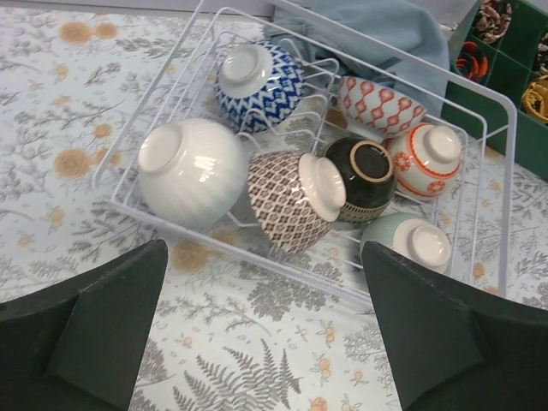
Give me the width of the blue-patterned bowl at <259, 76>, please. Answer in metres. around 0.102 metres
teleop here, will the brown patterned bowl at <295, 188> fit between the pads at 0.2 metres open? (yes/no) yes
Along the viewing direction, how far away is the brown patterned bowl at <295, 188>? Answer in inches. around 12.3 inches
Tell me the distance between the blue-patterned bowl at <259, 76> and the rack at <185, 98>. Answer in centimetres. around 14.1 centimetres
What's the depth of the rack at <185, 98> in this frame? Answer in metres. around 0.463 metres
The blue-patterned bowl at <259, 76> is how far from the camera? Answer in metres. around 0.369 metres
